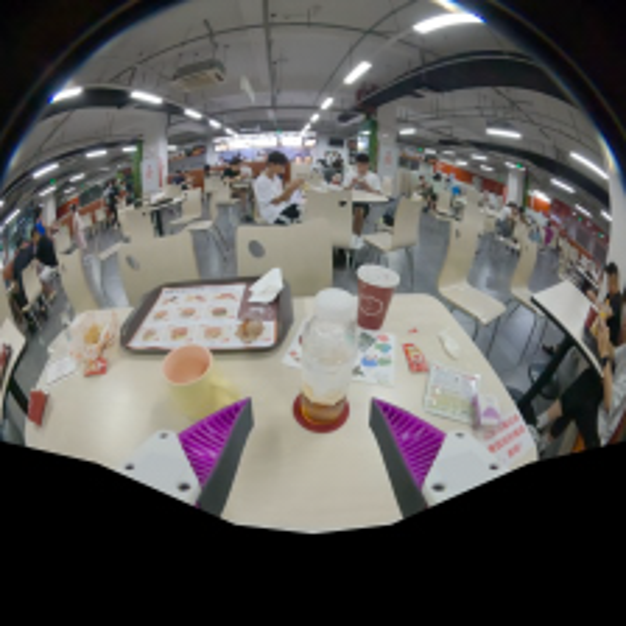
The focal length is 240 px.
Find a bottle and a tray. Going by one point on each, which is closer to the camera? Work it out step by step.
Bottle: pixel (328, 342), depth ~ 25.8 cm
Tray: pixel (280, 311), depth ~ 54.5 cm
Comparison: 25.8 < 54.5
Closer: bottle
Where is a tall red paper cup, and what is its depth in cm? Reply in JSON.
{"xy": [375, 286], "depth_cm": 46.9}
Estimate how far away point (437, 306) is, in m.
0.635
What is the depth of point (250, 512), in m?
0.221
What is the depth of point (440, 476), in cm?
6.5
